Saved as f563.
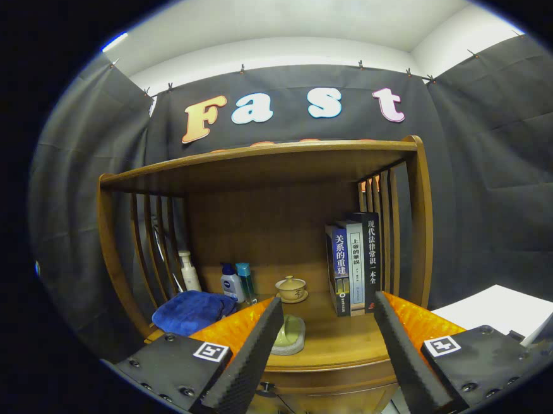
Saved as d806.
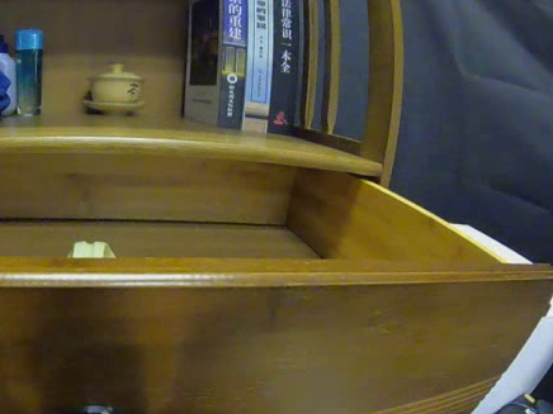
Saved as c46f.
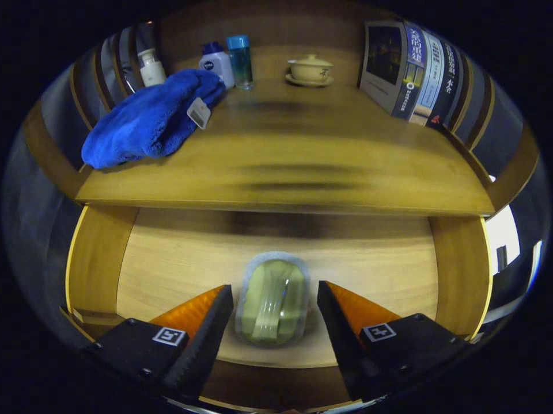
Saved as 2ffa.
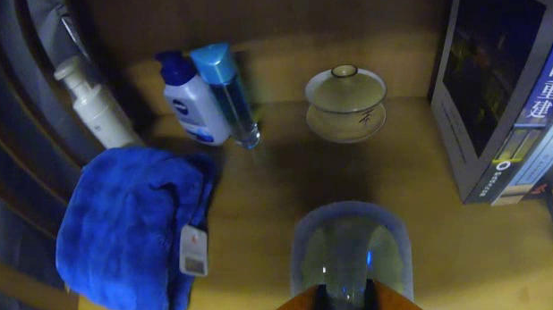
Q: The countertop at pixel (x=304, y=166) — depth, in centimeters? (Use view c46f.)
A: 15.0 centimetres
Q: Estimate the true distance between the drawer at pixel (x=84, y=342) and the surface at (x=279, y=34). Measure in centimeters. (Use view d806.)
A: 51.0 centimetres
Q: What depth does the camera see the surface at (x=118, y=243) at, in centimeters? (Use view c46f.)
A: 21.8 centimetres
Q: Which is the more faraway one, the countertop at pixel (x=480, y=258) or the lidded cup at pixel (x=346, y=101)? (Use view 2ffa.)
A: The lidded cup
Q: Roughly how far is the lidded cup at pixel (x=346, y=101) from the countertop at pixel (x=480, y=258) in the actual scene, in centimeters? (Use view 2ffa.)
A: 22.0 centimetres
